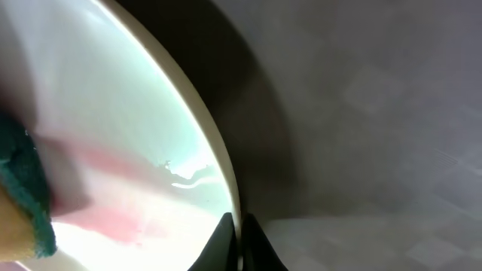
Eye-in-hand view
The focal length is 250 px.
How far forward must the end effector still travel before its fingertips come level with the sponge at <27, 236> in cm? Answer: 1.9 cm.
Relative to the gripper's current aim, how far over and up or down is the sponge at <27, 236> in cm? Answer: 10.9 cm left; 2.9 cm down.
